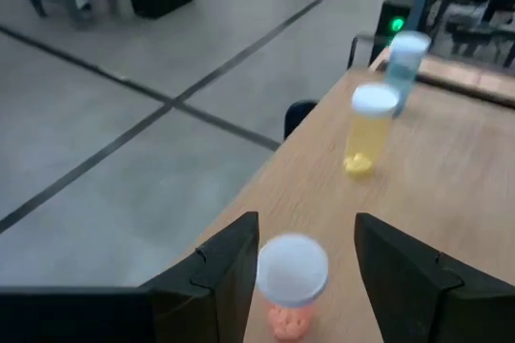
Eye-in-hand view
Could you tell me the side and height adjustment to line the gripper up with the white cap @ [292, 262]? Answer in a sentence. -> You point straight at the white cap @ [292, 262] after moving 0.7 centimetres to the left and 1.2 centimetres down.
